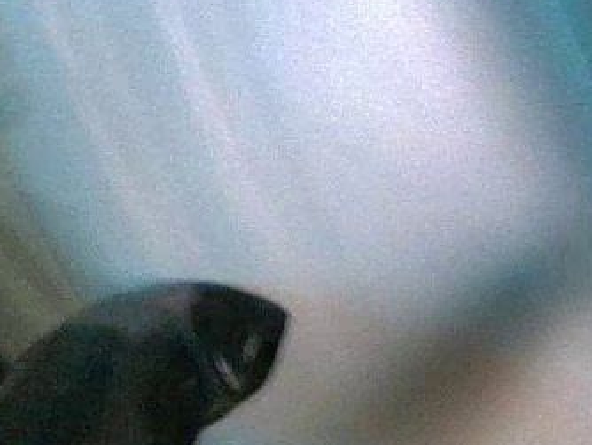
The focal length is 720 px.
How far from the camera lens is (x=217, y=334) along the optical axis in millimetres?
88

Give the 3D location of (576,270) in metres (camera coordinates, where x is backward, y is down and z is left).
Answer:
(-0.101, 0.007, -0.041)

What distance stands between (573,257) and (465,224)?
0.66 inches

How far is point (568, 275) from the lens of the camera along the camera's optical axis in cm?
10.2

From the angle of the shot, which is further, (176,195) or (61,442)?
(176,195)

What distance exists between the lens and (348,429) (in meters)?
0.12

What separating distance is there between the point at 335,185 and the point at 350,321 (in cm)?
2.1

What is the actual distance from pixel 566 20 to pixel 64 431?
0.270ft

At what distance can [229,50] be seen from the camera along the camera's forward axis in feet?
0.35

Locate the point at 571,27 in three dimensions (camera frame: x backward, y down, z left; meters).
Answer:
(-0.099, -0.028, -0.039)

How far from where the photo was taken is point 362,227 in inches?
4.23

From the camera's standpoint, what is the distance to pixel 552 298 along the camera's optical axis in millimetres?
103

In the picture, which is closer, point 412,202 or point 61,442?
point 61,442

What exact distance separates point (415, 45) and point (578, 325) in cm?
4.8

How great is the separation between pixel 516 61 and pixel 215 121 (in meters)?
0.04

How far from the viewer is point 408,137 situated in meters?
0.10

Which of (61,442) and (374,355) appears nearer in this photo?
(61,442)

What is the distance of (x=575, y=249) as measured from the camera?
100 mm

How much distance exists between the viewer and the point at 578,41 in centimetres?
9.9

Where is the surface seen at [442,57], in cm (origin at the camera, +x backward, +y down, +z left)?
(-10.0, -2.3, -2.1)
